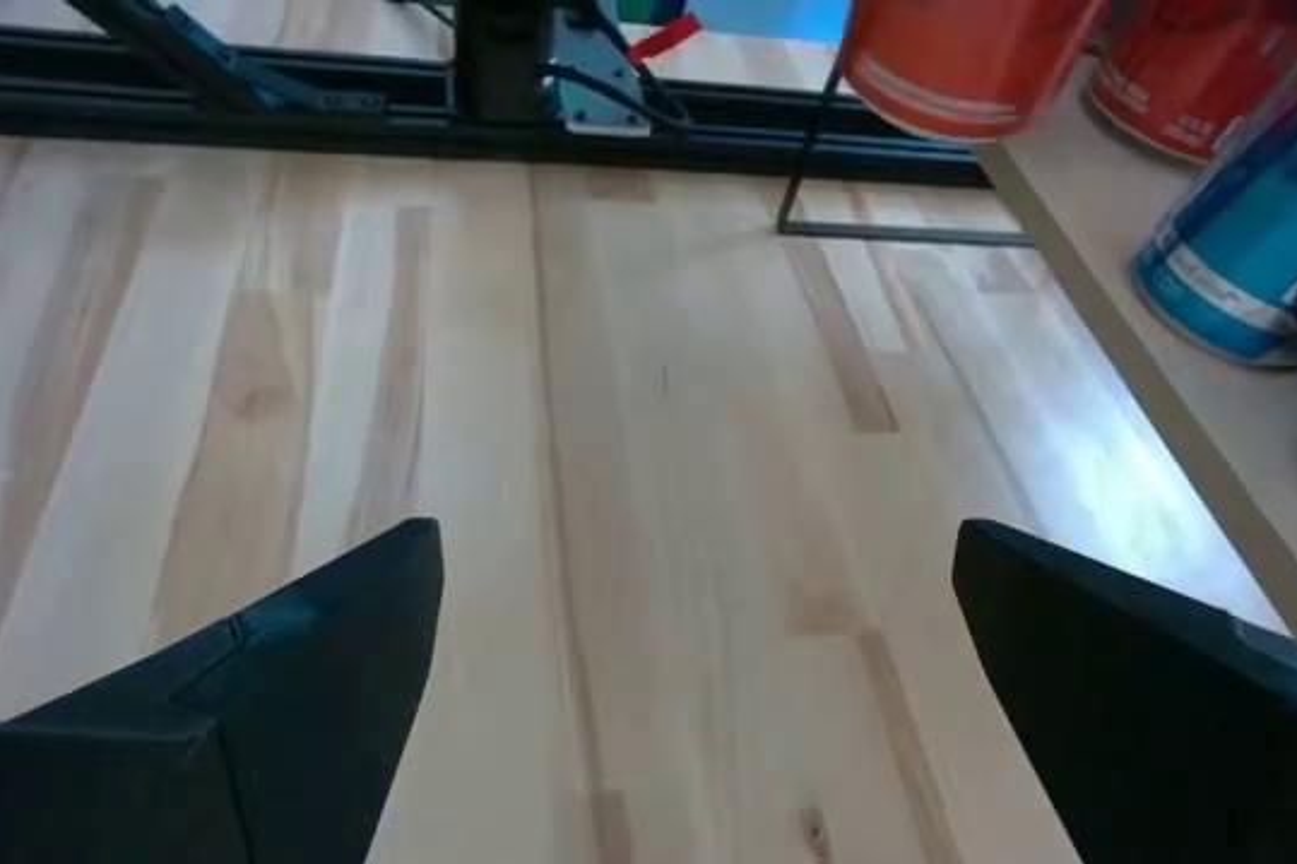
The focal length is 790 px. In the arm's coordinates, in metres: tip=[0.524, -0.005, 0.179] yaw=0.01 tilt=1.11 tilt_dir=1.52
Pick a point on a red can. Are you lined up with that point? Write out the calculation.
Red can: pixel (1204, 56)
Going straight down, the gripper lands: below the image
Error right in the image ~ 0.166 m
Error up in the image ~ 0.193 m
Image right, in the arm's axes = (cos(yaw), sin(yaw)) = (cos(0.01), sin(0.01)) = (1.000, 0.010)
Image up, in the arm's axes = (-sin(yaw), cos(yaw)) = (-0.010, 1.000)
Move = error right * image right + error up * image up = 0.166 * (1.000, 0.010) + 0.193 * (-0.010, 1.000) = (0.164, 0.195) m
Target = tip + move = (0.524, -0.005) + (0.164, 0.195) = (0.688, 0.190) m
Length of the move = sqrt(0.164**2 + 0.195**2) = 0.255 m
Lined up (within 0.02 m)? 0.255 >= 0.02, so no
